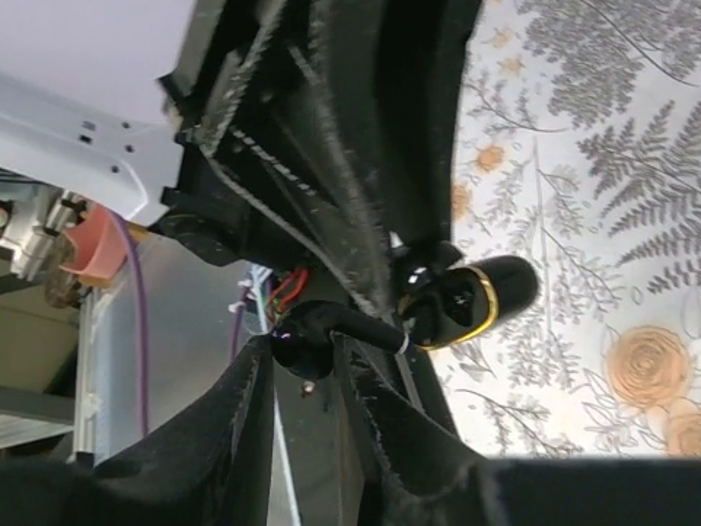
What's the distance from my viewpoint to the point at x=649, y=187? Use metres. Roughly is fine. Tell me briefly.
The point at x=649, y=187 sits about 0.34 metres away.
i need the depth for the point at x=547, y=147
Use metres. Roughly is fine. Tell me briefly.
The depth is 0.39 metres.
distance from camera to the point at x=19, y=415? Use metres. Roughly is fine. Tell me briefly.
Roughly 2.11 metres from the viewpoint.
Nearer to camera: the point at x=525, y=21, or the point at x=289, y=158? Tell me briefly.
The point at x=289, y=158, I think.
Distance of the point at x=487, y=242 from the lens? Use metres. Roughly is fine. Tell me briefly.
About 0.41 metres from the camera.
